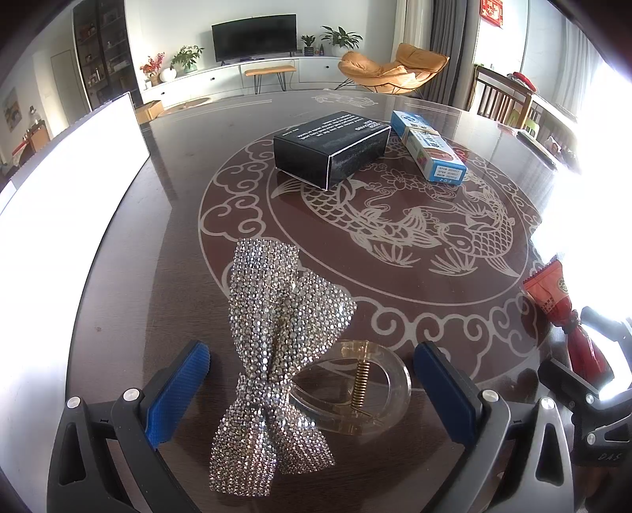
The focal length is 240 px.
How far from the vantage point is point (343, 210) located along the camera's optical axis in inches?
6.69

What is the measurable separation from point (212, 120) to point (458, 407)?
42.2 cm

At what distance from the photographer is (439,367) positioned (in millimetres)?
84

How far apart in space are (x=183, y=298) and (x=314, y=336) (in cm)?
8.8

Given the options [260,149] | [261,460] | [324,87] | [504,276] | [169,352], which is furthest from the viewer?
[324,87]

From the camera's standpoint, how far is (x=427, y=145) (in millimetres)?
200

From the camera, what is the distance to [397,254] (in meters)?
0.147

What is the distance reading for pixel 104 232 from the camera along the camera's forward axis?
165 millimetres

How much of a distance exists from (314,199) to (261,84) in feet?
8.247

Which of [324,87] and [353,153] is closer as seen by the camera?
[353,153]

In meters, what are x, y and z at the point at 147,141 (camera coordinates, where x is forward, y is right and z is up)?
(0.283, -0.261, 0.210)

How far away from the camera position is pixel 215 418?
0.093m

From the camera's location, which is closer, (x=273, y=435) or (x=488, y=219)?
(x=273, y=435)

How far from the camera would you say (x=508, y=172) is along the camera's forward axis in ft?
0.770

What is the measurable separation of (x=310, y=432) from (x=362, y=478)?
1.81 inches

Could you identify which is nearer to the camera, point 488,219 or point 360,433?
point 360,433

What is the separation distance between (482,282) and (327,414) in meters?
0.128

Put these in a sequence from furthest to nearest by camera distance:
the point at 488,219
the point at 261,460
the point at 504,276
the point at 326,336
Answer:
the point at 488,219
the point at 504,276
the point at 326,336
the point at 261,460

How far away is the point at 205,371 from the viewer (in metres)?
0.102

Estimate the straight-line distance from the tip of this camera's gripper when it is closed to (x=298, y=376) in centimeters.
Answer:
2.8

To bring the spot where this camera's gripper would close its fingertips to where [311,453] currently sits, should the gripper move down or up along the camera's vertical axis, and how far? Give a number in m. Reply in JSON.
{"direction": "down", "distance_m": 0.026}

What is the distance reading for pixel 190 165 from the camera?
0.715 feet

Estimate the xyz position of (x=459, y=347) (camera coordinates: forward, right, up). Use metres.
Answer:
(0.111, 0.082, -0.041)

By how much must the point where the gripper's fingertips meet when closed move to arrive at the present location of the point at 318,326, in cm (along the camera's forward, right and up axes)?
(-4.2, 0.3, 1.5)

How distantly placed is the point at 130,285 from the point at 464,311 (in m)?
0.216

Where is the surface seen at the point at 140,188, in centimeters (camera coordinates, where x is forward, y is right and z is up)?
(20.0, -17.9, 8.9)

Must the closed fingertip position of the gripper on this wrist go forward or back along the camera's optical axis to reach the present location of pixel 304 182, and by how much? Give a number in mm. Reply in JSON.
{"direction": "forward", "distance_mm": 59}
